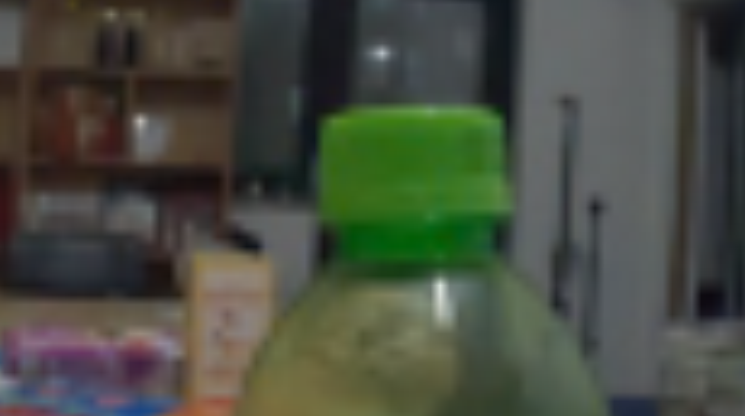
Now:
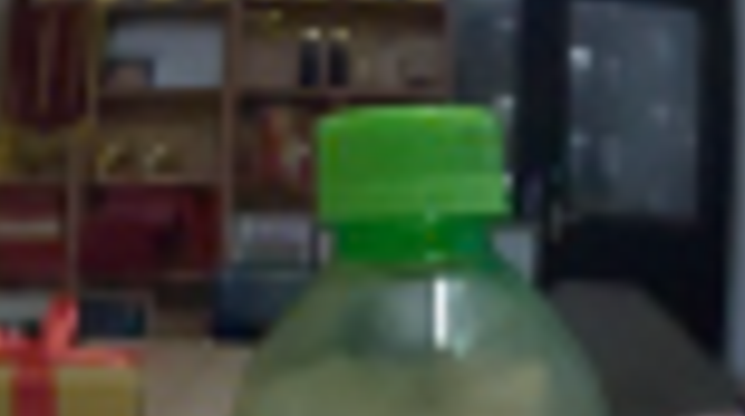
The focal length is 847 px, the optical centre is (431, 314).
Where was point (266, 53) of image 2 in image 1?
[65, 33]
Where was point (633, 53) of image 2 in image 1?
[418, 40]
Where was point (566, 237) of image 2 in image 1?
hidden
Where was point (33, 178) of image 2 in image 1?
out of view
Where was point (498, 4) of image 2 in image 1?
out of view
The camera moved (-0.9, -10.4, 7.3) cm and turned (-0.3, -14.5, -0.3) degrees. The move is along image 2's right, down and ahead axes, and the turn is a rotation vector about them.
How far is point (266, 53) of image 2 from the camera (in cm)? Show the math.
Match in image 1: (65, 33)
Lens distortion: too large to triangulate
Depth ≈ 316.5 cm
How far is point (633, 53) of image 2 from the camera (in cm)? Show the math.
Match in image 1: (418, 40)
Lens distortion: too large to triangulate
Depth ≈ 331.4 cm
